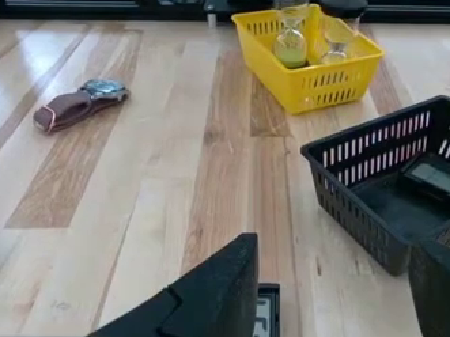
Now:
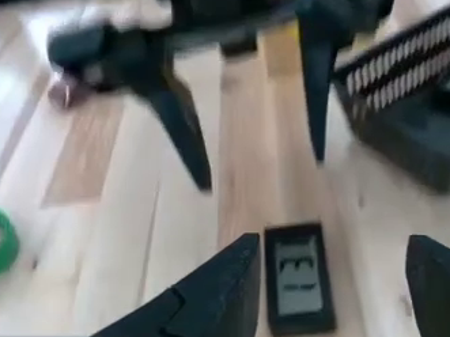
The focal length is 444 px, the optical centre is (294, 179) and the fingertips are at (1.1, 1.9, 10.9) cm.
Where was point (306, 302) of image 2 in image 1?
out of view
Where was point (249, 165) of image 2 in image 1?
[219, 218]
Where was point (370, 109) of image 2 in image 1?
[339, 183]
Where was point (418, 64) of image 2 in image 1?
[388, 150]
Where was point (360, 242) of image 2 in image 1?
[313, 309]
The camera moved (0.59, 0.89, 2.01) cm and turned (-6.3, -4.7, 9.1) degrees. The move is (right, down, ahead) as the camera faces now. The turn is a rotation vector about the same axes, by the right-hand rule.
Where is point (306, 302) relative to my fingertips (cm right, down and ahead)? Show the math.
Match in image 1: out of view, so can't triangulate
Depth by eye: about 22.9 cm
Right of the camera = (x - centre x) * depth / focal length = (306 - 294) * 22.9 / 444 = 0.6 cm
Down from the camera = (y - centre y) * depth / focal length = (302 - 179) * 22.9 / 444 = 6.3 cm
From the fingertips = (right, down, depth) - fingertips = (0.6, 6.3, 22.9) - (1.1, 1.9, 10.9) = (-0.5, 4.4, 12.0) cm
If I closed now, would that point be between the fingertips? no
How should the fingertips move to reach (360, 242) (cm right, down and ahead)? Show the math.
Match in image 1: (313, 309)
Lens distortion: small
Corrected for the turn = (313, 309) rotated by (6.3, 4.7, -9.1) degrees = (365, 251)
Shift in y = 251 - 242 = 9 px, too small to triangulate
Depth by eye: about 26.4 cm
Right of the camera = (x - centre x) * depth / focal length = (360 - 294) * 26.4 / 444 = 3.9 cm
Down from the camera = (y - centre y) * depth / focal length = (242 - 179) * 26.4 / 444 = 3.7 cm
From the fingertips = (right, down, depth) - fingertips = (3.9, 3.7, 26.4) - (1.1, 1.9, 10.9) = (2.8, 1.8, 15.5) cm
If I closed now, would that point be between the fingertips? no
